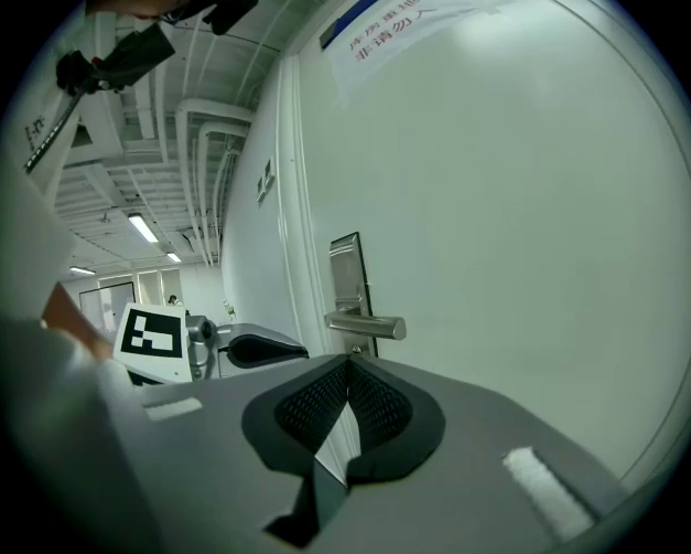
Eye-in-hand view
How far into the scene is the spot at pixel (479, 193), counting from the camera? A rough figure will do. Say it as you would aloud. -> Twelve centimetres.
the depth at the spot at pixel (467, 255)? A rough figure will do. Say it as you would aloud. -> Fourteen centimetres.
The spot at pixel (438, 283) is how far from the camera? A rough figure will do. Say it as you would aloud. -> Seventeen centimetres.
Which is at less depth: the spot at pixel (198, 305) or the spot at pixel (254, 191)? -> The spot at pixel (254, 191).
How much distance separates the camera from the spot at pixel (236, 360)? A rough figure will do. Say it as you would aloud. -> Seventeen centimetres.
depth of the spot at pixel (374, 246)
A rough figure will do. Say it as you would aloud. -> Twenty-three centimetres.
